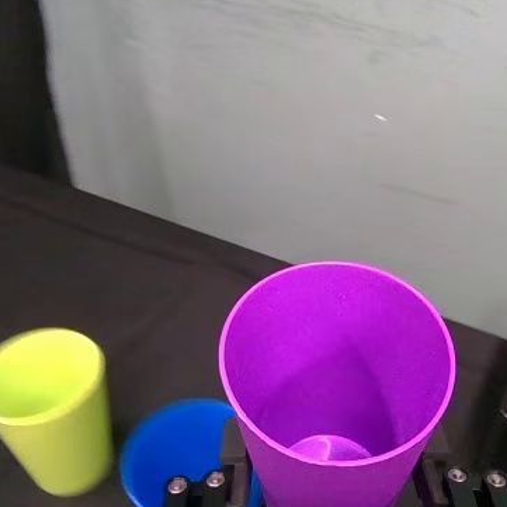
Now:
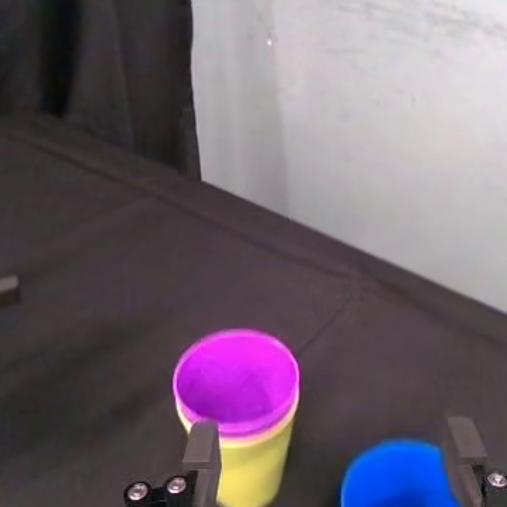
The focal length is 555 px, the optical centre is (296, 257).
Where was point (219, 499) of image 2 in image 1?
[41, 485]
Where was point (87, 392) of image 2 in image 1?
out of view
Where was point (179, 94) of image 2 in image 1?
[40, 99]
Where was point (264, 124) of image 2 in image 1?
[138, 125]
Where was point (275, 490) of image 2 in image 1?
[103, 467]
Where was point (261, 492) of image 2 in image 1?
[84, 472]
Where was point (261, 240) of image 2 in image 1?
[113, 236]
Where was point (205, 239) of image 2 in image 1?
[55, 239]
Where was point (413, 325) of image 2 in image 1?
hidden
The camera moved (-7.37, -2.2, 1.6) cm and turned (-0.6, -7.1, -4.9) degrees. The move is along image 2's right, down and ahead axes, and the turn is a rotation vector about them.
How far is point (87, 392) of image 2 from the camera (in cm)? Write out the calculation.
Same point in image 1: out of view, so can't triangulate
Depth by eye ~ 38.7 cm
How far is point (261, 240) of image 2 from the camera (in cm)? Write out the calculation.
Same point in image 1: (113, 236)
Lens distortion: small
With the camera's turn undone = (113, 236) rotated by (0.6, 7.1, 4.9) degrees = (189, 219)
Disparity in x = 189 - 261 = -72 px
Pixels from centre = 189 - 296 = -107 px
Depth = (focal length * move right - pixels from centre * move ahead) / disparity = (555 * (-7.37) - (-107) * 1.6) / (-72) = (-4090.35 - (-171.2)) / (-72) = -3919.15 / (-72) = 54.4 cm
